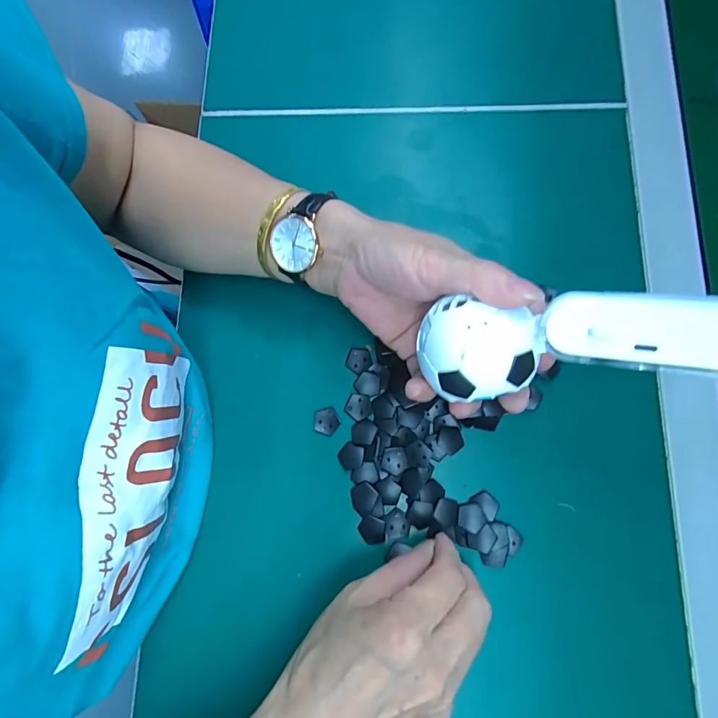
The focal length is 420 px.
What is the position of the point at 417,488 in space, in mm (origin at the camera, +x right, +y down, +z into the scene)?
(39, 87, 280)

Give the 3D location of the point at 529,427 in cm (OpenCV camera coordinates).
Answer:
(11.8, 4.8, 28.7)

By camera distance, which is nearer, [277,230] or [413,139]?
[277,230]

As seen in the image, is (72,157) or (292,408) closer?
(72,157)

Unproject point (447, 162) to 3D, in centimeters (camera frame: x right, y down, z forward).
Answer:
(7.4, -16.6, 34.9)

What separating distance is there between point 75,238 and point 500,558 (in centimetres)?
29.4

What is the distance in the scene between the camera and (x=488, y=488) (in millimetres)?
280

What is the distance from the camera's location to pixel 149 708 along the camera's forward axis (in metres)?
0.254

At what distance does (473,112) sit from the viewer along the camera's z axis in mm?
340

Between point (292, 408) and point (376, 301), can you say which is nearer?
point (376, 301)

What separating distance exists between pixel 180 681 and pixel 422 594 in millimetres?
173

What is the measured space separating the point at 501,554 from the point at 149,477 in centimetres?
21.8

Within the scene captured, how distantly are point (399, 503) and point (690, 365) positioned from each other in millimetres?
183

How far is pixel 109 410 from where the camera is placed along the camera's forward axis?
198 millimetres

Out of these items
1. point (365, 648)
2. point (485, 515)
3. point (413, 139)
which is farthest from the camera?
point (413, 139)

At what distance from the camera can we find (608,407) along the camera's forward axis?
11.44 inches

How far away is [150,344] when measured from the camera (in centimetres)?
22.1

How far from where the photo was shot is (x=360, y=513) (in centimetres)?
28.3

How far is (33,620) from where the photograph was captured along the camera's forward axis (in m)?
0.164

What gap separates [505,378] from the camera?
20.1 centimetres

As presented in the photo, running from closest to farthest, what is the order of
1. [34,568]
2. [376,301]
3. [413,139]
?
[34,568] → [376,301] → [413,139]

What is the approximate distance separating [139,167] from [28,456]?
0.598 feet

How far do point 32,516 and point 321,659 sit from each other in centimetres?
14.8
